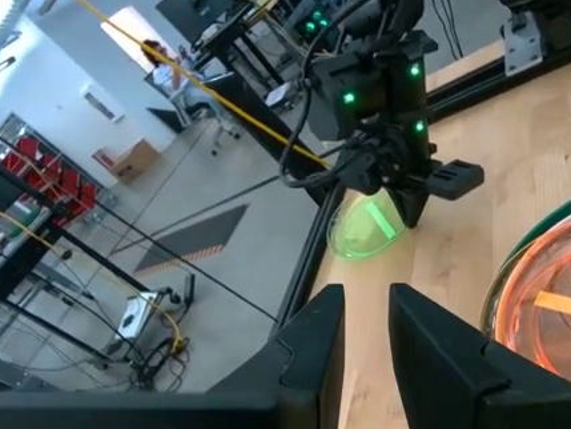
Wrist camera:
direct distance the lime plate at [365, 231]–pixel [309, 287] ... 4 inches
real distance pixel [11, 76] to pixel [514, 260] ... 258 inches
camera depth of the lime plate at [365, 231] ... 24 inches
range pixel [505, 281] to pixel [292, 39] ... 172 inches
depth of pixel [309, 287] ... 24 inches
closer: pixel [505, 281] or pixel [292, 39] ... pixel [505, 281]
